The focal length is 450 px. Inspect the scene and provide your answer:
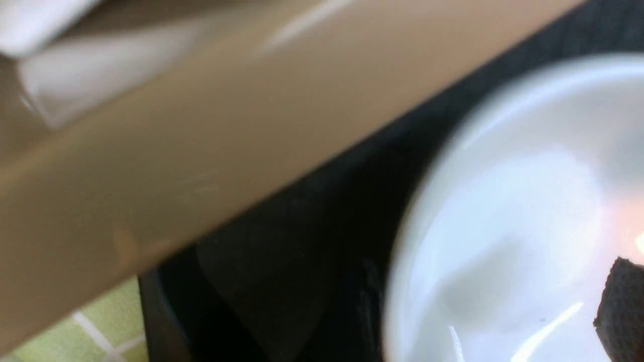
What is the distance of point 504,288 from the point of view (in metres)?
0.173

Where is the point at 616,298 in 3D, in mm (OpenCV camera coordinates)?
(77, 30, 121)

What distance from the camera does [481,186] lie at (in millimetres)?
161

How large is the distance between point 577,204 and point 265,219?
117 mm

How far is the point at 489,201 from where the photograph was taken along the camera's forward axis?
0.164 meters

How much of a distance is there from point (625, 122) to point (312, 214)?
0.109 meters

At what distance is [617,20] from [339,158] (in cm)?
11.3

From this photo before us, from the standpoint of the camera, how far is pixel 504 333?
175mm

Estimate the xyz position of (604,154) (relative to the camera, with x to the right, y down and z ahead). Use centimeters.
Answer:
(10.0, -1.1, 16.3)

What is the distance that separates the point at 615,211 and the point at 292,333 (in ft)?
0.421

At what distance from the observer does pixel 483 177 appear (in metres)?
0.160

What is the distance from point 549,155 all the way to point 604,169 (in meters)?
0.023

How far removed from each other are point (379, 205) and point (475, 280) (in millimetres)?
50

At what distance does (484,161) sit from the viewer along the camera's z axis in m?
0.156

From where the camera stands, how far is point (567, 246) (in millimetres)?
175

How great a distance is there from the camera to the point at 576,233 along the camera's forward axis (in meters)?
0.175

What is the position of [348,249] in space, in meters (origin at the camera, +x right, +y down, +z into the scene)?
(0.009, 0.022, 0.155)

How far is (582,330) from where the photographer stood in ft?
0.580
